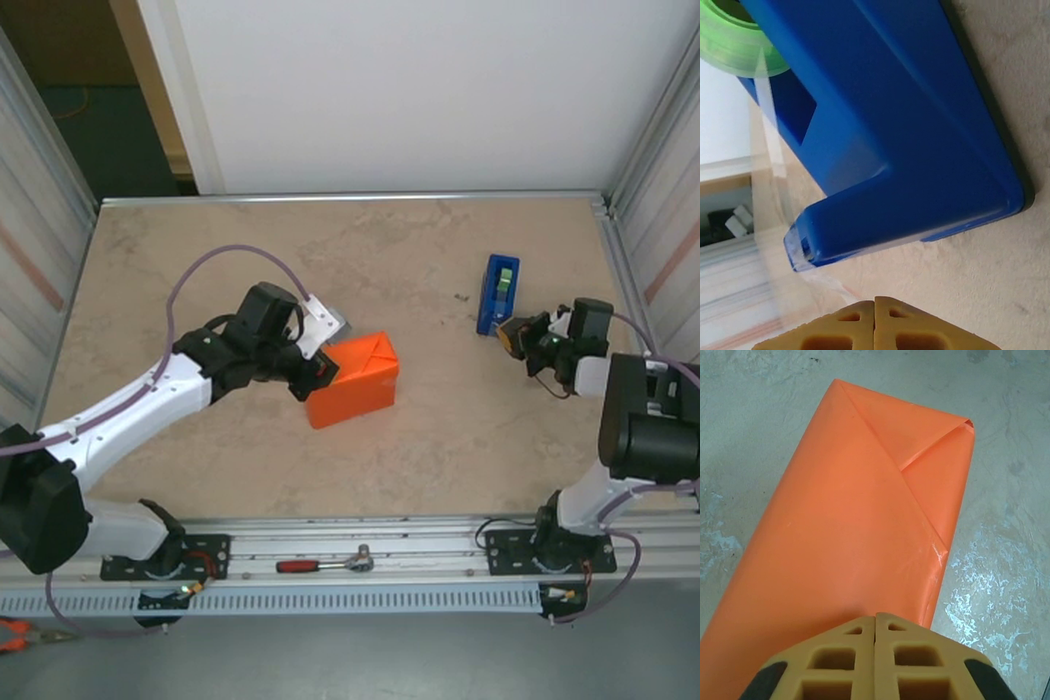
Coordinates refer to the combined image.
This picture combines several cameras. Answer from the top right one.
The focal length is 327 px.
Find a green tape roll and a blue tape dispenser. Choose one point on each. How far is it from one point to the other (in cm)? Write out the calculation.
Green tape roll: pixel (719, 34), depth ≈ 9.7 cm
Blue tape dispenser: pixel (894, 124), depth ≈ 8.7 cm
Offset in the image plane ≈ 6.0 cm
Depth offset = 9.7 − 8.7 = 1.0 cm
Distance = √(offset in the image plane² + depth offset²) = √(6.0² + 1.0²) = 6.1 cm
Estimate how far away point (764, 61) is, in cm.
10.4
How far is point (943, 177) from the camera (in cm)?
8.8
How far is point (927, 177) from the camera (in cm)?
8.7
